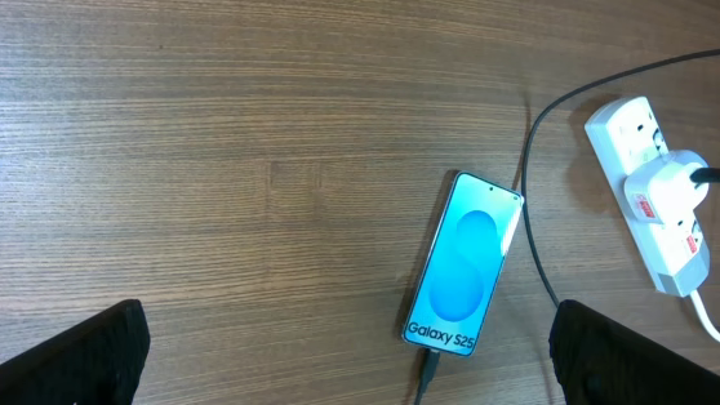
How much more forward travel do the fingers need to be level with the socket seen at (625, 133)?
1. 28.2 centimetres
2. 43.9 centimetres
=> 1
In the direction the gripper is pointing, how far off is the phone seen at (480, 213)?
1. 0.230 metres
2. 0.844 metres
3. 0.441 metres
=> 1
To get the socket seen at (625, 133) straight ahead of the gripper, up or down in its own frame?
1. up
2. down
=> 2
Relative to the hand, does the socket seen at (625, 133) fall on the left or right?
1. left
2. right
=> 2
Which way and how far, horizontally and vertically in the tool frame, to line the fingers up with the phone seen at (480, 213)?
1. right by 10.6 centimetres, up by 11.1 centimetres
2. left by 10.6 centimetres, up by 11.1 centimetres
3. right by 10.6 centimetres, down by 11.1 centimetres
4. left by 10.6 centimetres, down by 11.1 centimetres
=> 3
